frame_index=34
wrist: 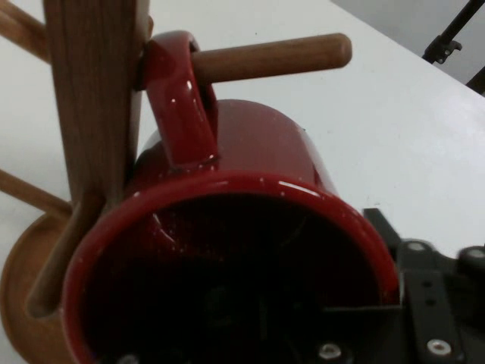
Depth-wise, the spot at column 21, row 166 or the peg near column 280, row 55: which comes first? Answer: the peg near column 280, row 55
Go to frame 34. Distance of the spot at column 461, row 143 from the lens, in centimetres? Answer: 52.7 cm
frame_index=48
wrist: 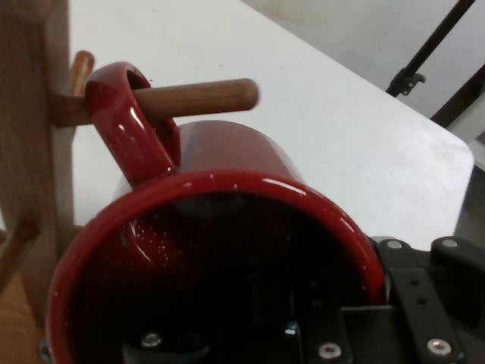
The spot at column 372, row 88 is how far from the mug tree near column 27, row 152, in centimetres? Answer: 51.1 cm
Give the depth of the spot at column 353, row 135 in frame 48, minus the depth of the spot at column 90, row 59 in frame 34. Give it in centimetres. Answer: 41.1 cm
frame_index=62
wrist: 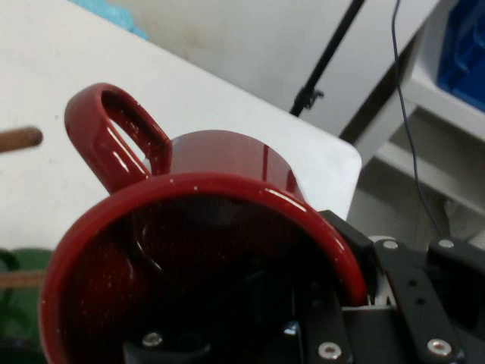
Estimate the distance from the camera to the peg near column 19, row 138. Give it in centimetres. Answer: 17.9 cm
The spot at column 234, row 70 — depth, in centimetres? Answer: 114.1 cm
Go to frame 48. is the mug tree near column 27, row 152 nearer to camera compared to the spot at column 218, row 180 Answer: nope
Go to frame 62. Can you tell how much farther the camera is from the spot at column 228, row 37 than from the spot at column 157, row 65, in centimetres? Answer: 42.6 cm
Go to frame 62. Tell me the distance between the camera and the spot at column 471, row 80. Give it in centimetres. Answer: 86.3 cm
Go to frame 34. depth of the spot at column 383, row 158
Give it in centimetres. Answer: 48.7 cm
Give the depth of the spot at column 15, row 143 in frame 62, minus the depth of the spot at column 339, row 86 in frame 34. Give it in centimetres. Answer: -34.2 cm
